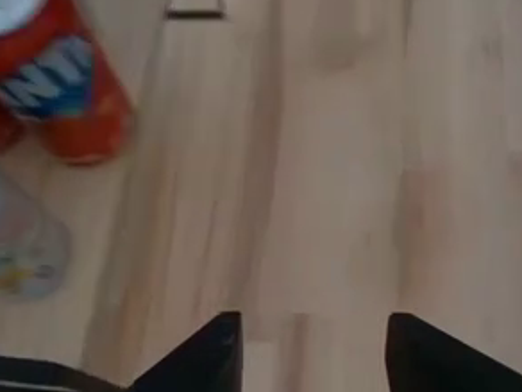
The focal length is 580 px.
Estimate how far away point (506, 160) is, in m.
0.505
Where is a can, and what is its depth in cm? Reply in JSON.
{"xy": [18, 33], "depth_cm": 27.7}
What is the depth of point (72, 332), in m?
0.337
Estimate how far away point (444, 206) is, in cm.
49.5
